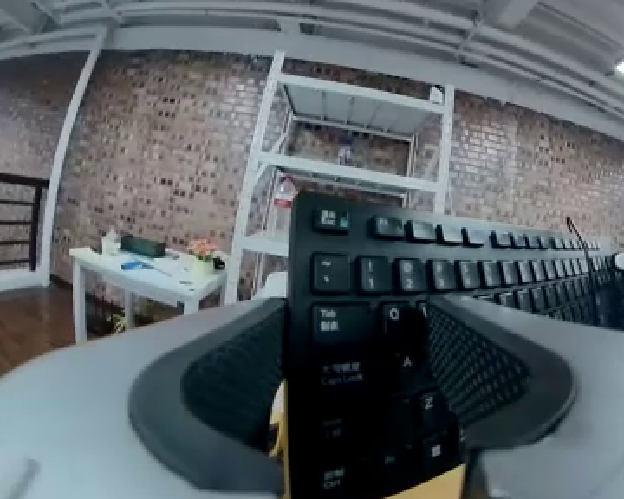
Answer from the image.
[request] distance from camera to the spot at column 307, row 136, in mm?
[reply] 1790 mm
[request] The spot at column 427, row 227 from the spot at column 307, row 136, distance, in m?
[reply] 1.86 m
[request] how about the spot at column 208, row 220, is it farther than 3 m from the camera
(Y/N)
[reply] N
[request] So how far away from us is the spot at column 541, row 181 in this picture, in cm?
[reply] 166 cm
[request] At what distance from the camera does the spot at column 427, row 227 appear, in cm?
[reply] 12 cm
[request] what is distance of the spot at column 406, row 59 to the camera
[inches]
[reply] 63 in
